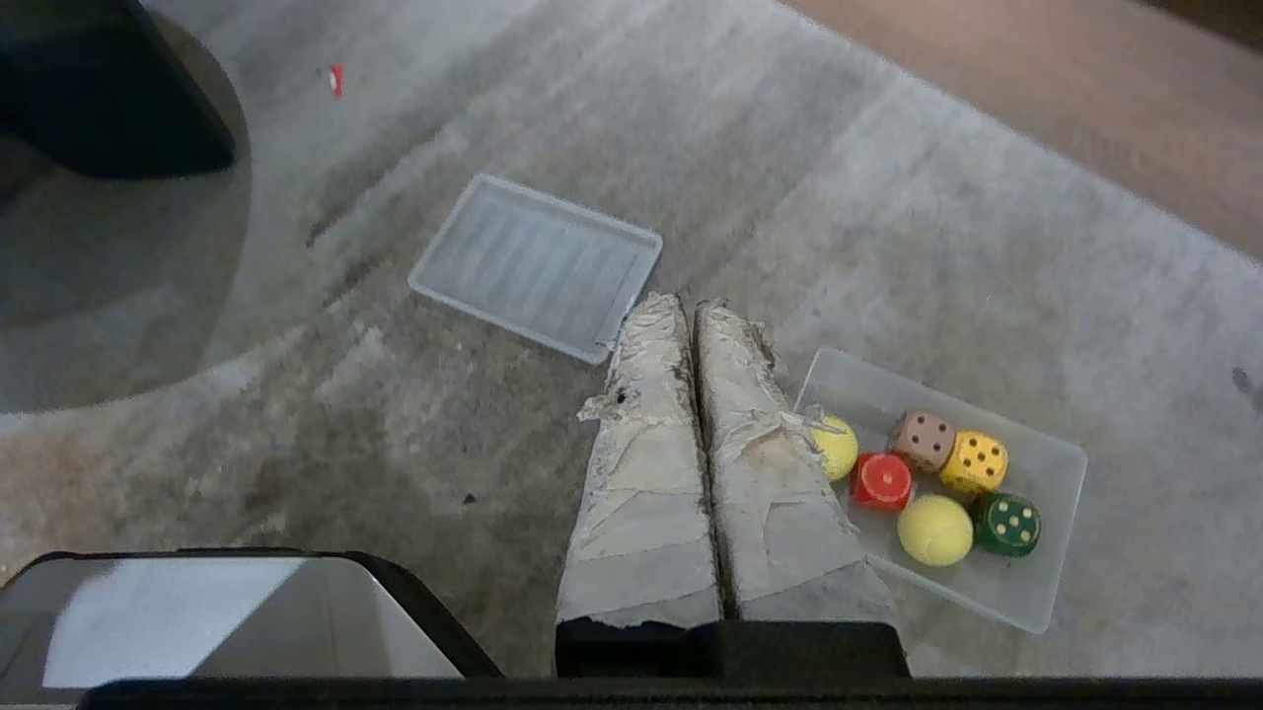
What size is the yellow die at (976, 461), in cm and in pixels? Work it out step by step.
Actual size ≈ 6.2 cm
Endpoints: (963, 493), (988, 436)
Size in the image = √((988 - 963)² + (493 - 436)²) = 62 px
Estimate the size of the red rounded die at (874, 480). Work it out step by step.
Actual size ≈ 5.6 cm
Endpoints: (852, 478), (911, 485)
Size in the image = √((911 - 852)² + (485 - 478)²) = 59 px
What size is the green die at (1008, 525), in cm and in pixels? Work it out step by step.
Actual size ≈ 5.8 cm
Endpoints: (975, 525), (1041, 525)
Size in the image = 1041 - 975 = 66 px
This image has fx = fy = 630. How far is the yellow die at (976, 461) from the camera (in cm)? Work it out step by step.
Depth = focal length · actual size / size in the image = 630 · 6.2 / 62 = 63.0 cm
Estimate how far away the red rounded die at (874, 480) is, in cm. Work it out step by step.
Depth = focal length · actual size / size in the image = 630 · 5.6 / 59 = 59.8 cm
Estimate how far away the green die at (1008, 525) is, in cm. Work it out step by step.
Depth = focal length · actual size / size in the image = 630 · 5.8 / 66 = 55.4 cm
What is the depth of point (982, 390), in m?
0.692
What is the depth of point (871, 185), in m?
0.800
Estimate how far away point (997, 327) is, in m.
0.718
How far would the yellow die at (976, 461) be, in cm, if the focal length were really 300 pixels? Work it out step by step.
Depth = focal length · actual size / size in the image = 300 · 6.2 / 62 = 30.0 cm
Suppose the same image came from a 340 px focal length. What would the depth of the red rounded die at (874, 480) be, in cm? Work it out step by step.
Depth = focal length · actual size / size in the image = 340 · 5.6 / 59 = 32.3 cm
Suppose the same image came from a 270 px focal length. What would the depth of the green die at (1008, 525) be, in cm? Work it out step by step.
Depth = focal length · actual size / size in the image = 270 · 5.8 / 66 = 23.7 cm
